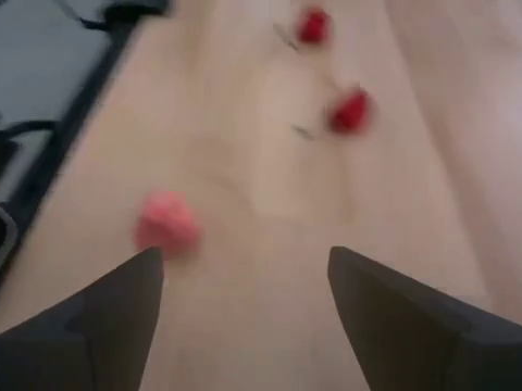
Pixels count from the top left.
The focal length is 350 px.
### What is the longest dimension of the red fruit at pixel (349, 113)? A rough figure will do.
That's around 3 cm.

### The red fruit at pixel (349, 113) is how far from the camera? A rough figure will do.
About 19 cm from the camera.

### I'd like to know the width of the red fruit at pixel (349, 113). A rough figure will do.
About 2 cm, judging by the image.

